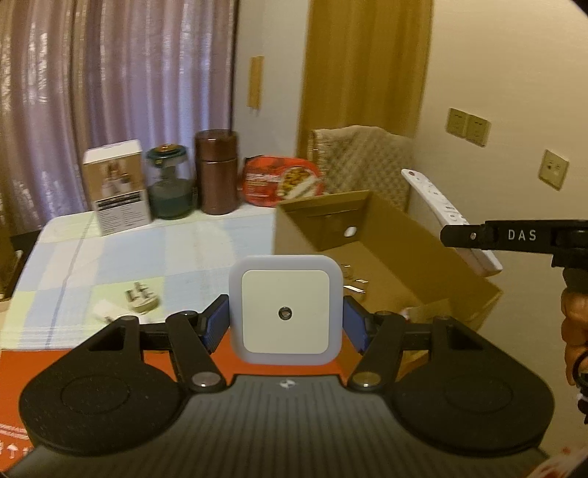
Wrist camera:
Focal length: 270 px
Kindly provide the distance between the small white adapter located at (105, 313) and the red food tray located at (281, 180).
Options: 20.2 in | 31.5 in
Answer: 20.2 in
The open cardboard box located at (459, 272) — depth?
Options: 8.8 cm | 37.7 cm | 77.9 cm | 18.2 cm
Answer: 37.7 cm
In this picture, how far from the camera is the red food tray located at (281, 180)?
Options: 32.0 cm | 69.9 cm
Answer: 69.9 cm
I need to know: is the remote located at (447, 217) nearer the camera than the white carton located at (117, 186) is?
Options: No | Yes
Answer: Yes
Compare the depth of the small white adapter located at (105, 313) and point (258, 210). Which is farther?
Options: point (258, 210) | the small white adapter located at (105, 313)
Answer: point (258, 210)
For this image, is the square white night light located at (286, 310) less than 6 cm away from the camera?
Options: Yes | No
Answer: No
